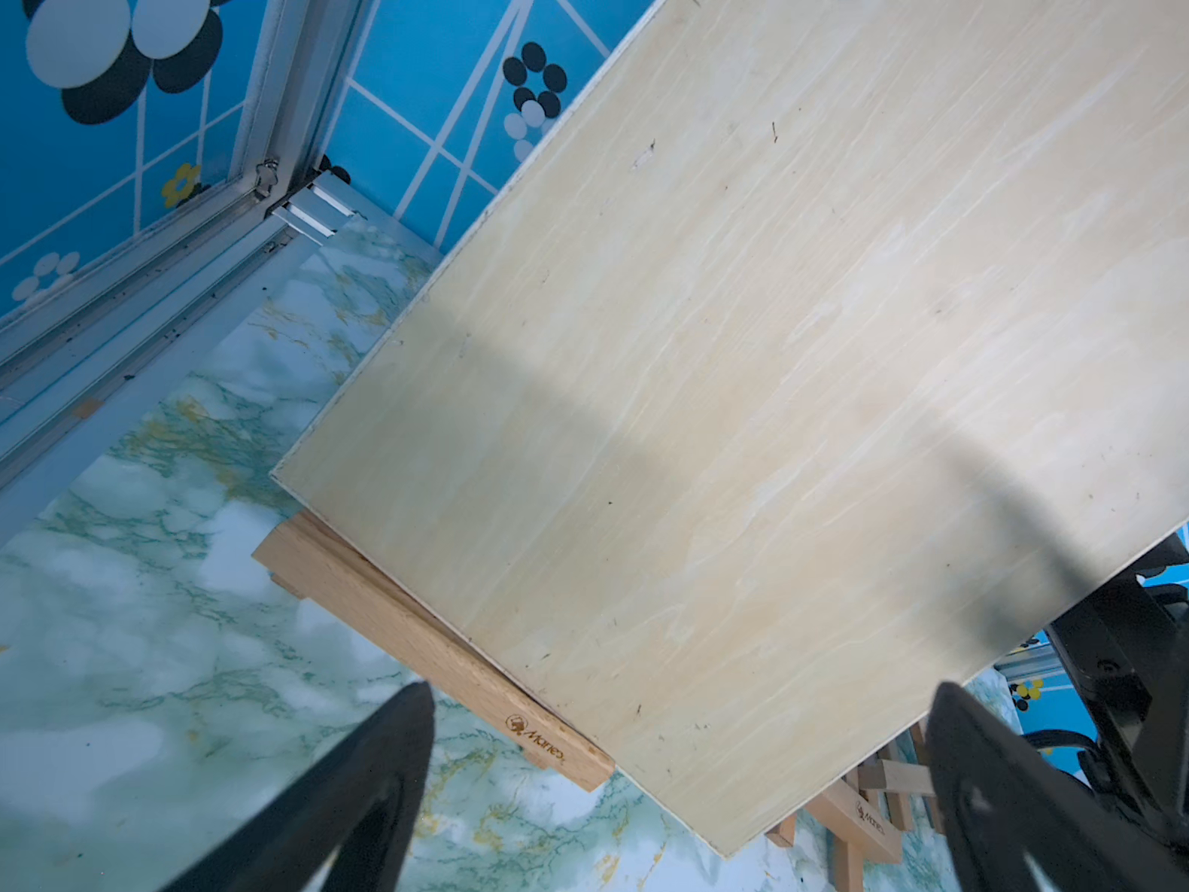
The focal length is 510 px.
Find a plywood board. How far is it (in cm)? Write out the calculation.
Location: (910, 290)
Opposite edges: (609, 66), (1163, 534)
Apparent size = √((1163 - 609)² + (534 - 66)²) = 725 px
Actual size ≈ 26.7 cm
Depth = focal length × actual size / apparent size = 510 × 26.7 / 725 = 18.8 cm
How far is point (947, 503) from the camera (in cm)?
20.2
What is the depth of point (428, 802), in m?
0.25
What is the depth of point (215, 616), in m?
0.23
